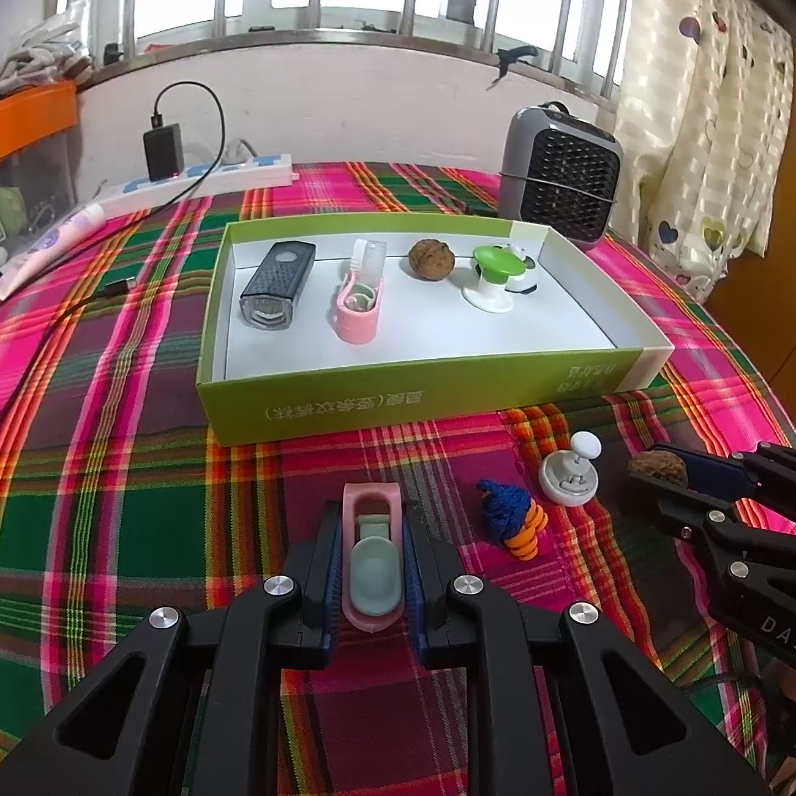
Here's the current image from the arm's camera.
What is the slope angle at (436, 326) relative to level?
2°
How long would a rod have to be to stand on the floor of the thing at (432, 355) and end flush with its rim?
36 millimeters
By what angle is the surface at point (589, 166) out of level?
87°
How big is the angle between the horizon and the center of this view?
48°
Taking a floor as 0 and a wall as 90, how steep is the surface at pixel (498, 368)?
88°
